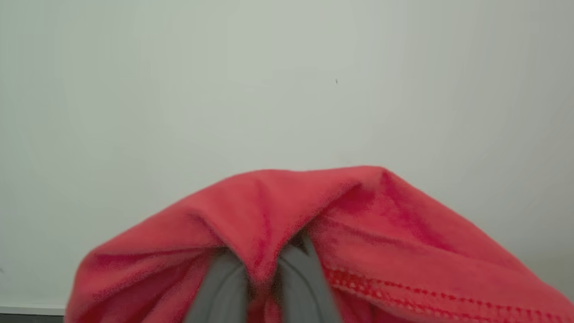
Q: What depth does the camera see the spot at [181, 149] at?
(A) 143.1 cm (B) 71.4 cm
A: (B)
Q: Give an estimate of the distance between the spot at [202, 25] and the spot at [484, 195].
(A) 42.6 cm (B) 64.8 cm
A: (B)
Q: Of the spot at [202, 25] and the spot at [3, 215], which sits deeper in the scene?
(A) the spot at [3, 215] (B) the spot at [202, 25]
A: (A)
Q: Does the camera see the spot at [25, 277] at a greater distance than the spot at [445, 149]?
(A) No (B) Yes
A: (B)
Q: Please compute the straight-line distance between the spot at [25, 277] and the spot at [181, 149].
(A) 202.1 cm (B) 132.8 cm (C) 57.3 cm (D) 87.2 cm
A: (C)
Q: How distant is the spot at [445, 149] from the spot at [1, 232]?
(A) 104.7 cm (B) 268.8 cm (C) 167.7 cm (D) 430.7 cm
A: (A)
